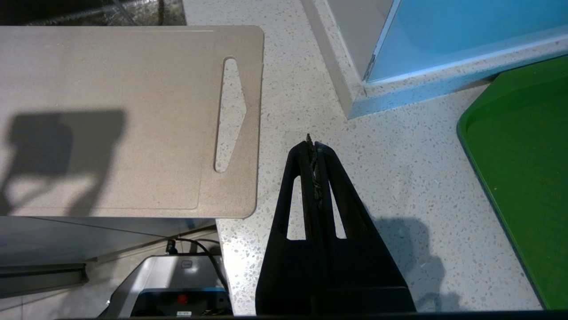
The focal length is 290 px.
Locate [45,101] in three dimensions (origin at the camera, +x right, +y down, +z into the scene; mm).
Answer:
(-298, -75, 352)

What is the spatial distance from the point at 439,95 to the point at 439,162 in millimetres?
87

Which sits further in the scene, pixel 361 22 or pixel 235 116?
pixel 235 116

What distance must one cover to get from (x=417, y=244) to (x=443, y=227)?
34 mm

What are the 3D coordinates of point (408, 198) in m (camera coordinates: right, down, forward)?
(0.133, 0.039, 0.305)

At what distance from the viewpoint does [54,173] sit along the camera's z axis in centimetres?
31.9

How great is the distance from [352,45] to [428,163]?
0.15 metres

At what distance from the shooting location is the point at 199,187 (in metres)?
0.31

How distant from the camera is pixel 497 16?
0.25 meters

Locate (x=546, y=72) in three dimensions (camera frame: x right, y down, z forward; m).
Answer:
(0.302, -0.103, 0.325)

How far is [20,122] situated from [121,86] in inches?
4.85

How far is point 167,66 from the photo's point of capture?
1.213 feet

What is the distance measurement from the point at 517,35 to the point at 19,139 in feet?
1.84

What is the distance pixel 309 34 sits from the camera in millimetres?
383

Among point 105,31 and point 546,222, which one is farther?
point 105,31

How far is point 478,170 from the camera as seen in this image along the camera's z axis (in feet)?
1.00

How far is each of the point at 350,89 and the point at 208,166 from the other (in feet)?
0.58

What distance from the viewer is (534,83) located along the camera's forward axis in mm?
321

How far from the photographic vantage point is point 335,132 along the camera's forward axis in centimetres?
33.5

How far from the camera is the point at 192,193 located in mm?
311

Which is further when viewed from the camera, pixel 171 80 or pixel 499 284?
pixel 171 80
